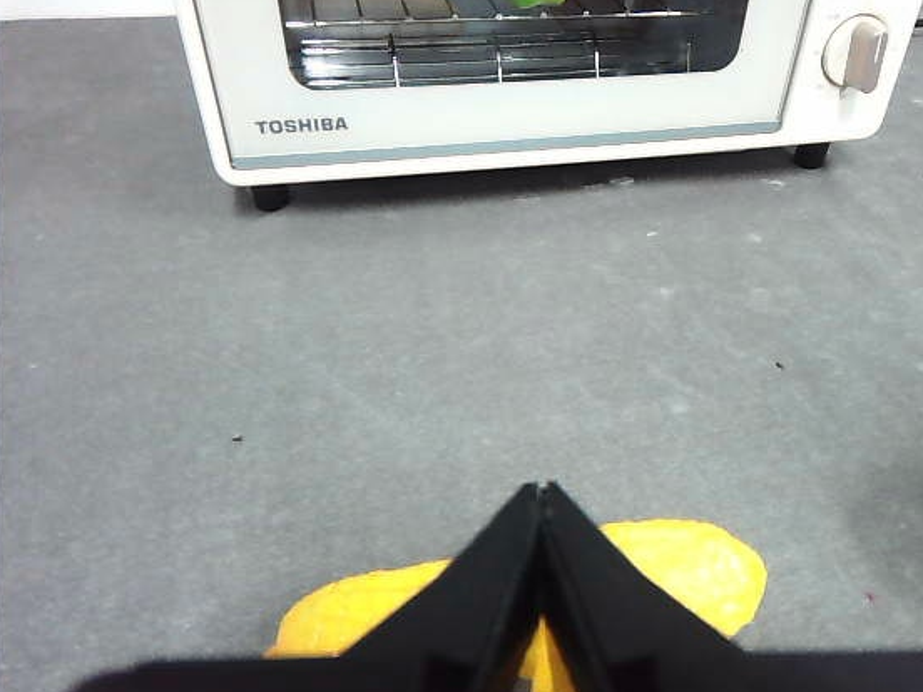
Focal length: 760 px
Operator: Please say if the yellow vegetable at pixel 691,559 is on the left or right of the tool. Reply in plain English.
Robot: Right, that's it.
Operator: how far up or down should you move the gripper, in its own frame, to line up on the yellow vegetable at pixel 691,559? Reply in plain English.
Robot: I'd say 51 millimeters down.
Operator: By how much should the gripper move forward to bring its tips level with the yellow vegetable at pixel 691,559? Reply in plain English.
Robot: That'd be 66 millimeters.
